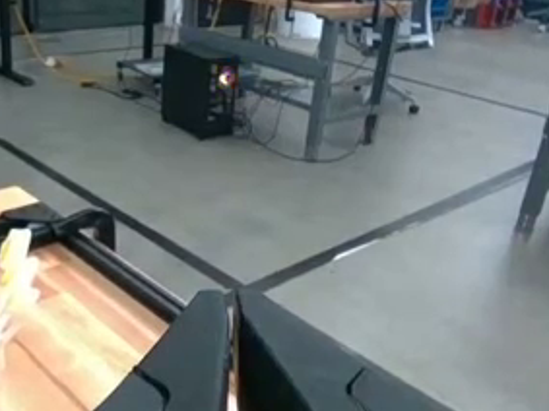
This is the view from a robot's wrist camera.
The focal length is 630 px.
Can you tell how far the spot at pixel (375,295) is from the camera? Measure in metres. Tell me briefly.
About 2.40 metres from the camera.

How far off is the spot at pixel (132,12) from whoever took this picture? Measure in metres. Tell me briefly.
5.78 metres, roughly.

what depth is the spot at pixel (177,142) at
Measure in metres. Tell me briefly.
It's about 3.64 metres away.

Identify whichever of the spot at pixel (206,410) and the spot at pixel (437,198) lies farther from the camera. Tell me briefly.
I'd go with the spot at pixel (437,198).

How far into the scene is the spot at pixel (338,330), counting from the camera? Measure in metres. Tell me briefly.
2.17 metres, roughly.

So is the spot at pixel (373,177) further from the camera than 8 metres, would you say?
no

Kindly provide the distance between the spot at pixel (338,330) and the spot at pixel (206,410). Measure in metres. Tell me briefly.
I get 2.15 metres.

